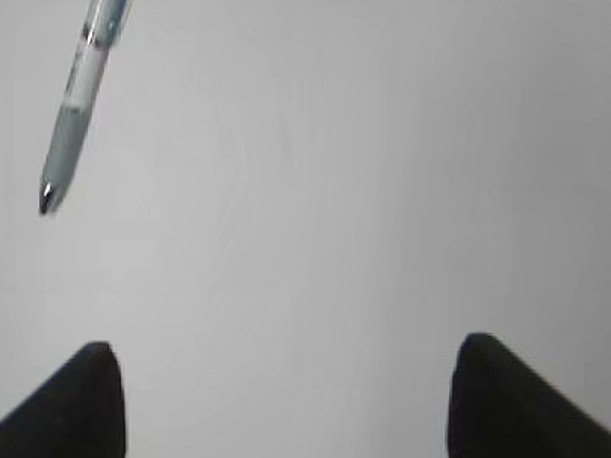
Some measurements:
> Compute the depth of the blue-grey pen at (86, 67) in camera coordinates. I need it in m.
0.346 meters
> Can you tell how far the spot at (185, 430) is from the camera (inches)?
14.5 inches
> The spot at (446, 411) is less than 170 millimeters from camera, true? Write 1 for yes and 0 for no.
0
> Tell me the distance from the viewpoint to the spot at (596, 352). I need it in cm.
36.3 centimeters
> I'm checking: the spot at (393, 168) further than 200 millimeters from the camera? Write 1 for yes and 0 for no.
1
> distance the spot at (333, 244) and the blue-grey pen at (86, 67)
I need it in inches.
5.6 inches
